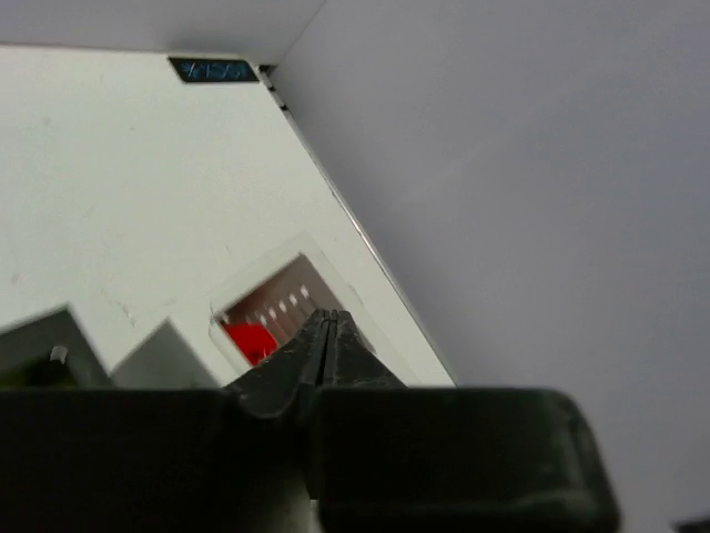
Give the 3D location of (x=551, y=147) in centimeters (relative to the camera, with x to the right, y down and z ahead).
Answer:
(20.0, -12.0, 42.2)

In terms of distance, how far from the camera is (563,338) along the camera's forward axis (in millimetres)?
474

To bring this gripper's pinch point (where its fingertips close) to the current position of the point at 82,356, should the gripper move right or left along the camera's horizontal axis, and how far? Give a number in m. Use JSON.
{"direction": "left", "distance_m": 0.091}

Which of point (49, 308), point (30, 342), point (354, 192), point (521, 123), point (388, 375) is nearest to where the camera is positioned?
point (388, 375)

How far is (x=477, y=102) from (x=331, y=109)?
0.18 meters

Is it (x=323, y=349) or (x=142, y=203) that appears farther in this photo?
(x=142, y=203)

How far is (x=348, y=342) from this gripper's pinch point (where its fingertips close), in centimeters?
4.0

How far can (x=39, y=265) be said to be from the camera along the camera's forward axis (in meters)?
0.28

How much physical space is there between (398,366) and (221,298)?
0.387 ft

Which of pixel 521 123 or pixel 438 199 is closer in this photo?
pixel 521 123

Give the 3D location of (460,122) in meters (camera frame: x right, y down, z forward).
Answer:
(0.122, -0.157, 0.462)

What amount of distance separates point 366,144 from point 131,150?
0.27m

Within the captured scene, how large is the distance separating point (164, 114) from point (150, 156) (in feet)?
0.18

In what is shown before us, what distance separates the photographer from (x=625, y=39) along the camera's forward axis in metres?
0.36

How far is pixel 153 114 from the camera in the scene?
388 mm

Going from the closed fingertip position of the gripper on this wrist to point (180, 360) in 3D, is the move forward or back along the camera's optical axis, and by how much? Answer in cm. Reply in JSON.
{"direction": "forward", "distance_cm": 4.5}

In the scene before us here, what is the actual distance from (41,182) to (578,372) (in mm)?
531

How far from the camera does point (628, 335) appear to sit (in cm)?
43.8

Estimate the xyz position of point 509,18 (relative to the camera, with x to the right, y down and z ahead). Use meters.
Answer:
(0.154, -0.238, 0.406)

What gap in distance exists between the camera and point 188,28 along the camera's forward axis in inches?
16.61

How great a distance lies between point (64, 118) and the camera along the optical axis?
1.088ft

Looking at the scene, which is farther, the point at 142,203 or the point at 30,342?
the point at 142,203

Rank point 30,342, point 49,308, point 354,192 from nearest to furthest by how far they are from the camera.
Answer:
point 30,342, point 49,308, point 354,192

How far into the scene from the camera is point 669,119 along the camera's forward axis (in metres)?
0.37

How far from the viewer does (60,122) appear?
1.077 ft

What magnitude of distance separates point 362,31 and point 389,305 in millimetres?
312

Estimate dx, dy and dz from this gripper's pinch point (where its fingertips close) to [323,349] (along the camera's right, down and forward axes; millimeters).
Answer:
(0, 2, -44)
